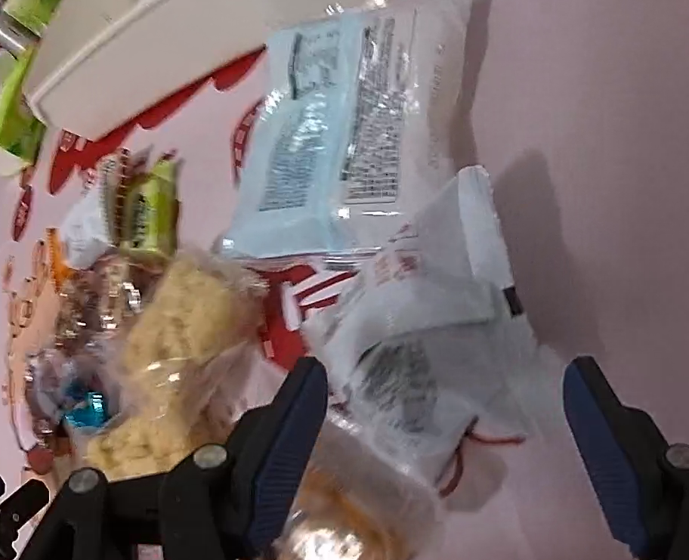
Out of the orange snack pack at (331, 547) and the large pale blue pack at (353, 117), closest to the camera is the orange snack pack.
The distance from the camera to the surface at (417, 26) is 7.8 in.
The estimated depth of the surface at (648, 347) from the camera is 6.1 in.
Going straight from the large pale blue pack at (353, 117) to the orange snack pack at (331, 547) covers 7.2 in.
